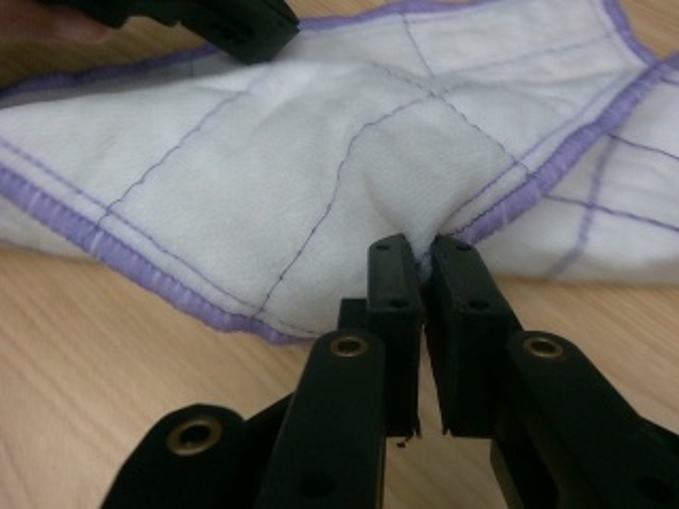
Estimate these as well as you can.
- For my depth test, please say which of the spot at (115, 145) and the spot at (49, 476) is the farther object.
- the spot at (115, 145)
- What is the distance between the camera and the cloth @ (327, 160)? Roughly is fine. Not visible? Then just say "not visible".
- 143 mm
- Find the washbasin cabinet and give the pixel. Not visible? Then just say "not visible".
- not visible
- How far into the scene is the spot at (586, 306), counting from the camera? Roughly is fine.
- 143 mm
